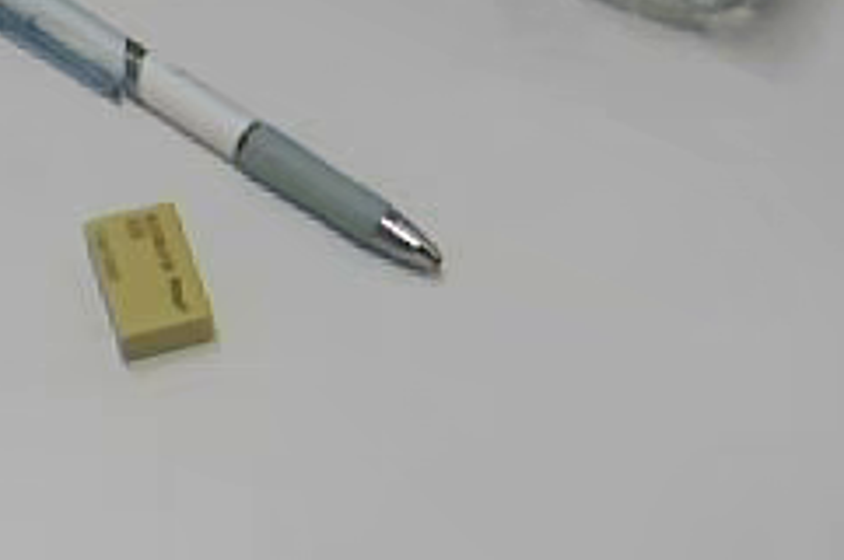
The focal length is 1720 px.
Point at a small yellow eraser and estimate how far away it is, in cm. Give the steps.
Position in the image: (141, 257)
Edges: (128, 212), (171, 349)
Size in pixels = sqrt((171 - 128)**2 + (349 - 212)**2) = 144 px
Physical size ~ 3.4 cm
Distance from the camera = focal length * physical size / size in pixels = 1720 * 3.4 / 144 = 40.6 cm
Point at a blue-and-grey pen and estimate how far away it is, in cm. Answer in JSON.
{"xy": [33, 12], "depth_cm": 41.8}
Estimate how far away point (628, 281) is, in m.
0.397
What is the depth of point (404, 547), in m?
0.363
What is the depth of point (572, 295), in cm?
39.4
